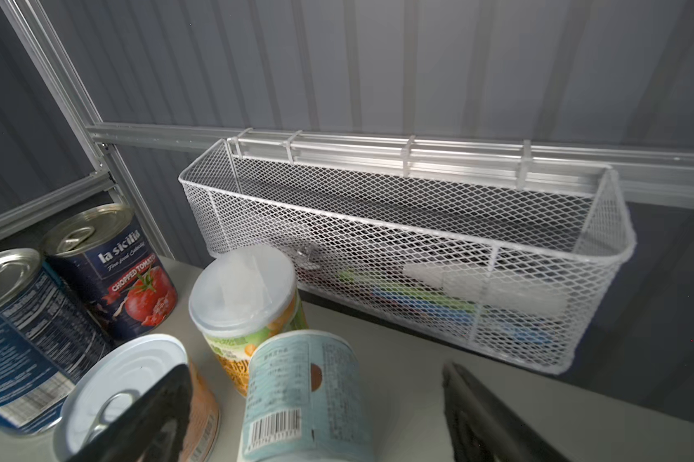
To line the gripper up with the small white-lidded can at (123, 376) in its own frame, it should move 124mm left and 76mm down.
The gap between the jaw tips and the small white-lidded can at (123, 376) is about 157mm.
